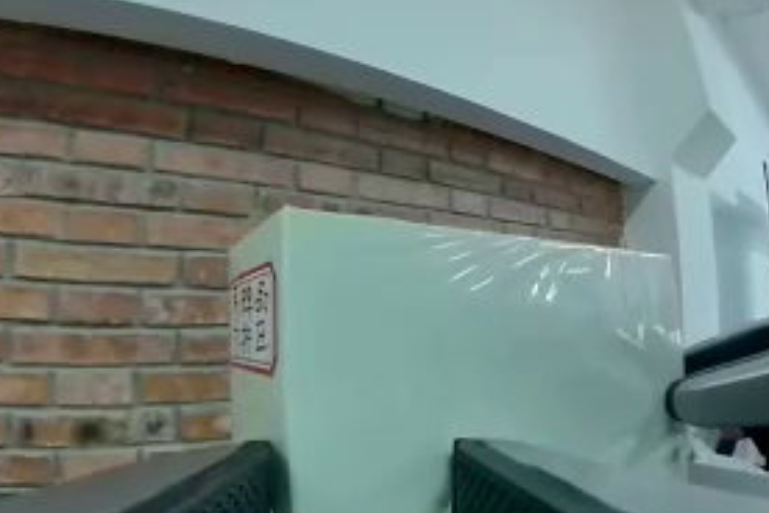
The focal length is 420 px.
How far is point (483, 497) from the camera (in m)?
0.096
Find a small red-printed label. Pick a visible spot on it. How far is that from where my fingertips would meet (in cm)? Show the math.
Where the fingertips would meet: at (390, 430), depth ≈ 11.0 cm
Small red-printed label: at (254, 319), depth ≈ 11.6 cm
Ahead = object depth - fingertip depth = 11.6 - 11.0 = 0.6 cm
Right of the fingertips ≈ -3.8 cm
Down from the fingertips ≈ -3.0 cm
Total distance = √(ahead² + right² + down²) = √(0.6² + (-3.8)² + (-3.0)²) = 4.9 cm
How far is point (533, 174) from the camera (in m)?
1.083
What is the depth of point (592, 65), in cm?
109.4
